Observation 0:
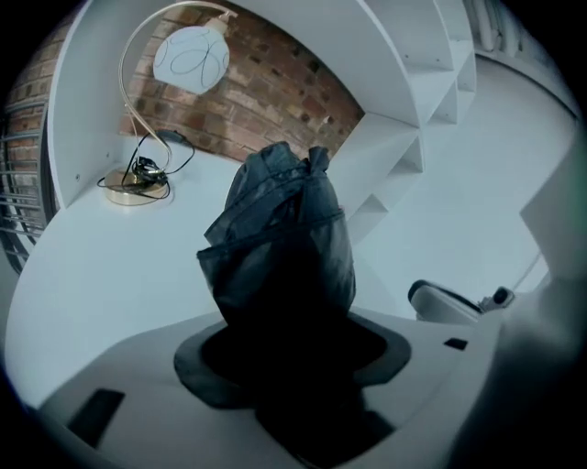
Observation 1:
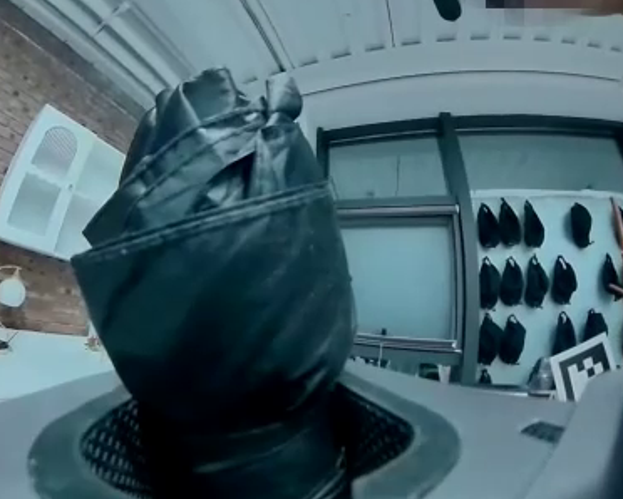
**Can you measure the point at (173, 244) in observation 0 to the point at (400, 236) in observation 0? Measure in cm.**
Around 83.9 centimeters

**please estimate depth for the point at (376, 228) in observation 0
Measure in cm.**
Around 64.8 centimeters

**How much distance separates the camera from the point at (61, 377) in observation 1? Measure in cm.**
Around 59.9 centimeters

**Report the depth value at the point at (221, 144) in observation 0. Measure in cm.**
Around 39.4 centimeters

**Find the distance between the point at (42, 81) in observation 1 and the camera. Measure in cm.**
Around 75.3 centimeters

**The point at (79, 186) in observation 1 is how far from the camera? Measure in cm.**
Around 97.3 centimeters

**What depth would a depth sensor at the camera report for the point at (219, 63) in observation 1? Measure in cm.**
Around 160.4 centimeters

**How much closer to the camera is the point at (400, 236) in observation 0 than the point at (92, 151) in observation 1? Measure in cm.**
39.9 centimeters

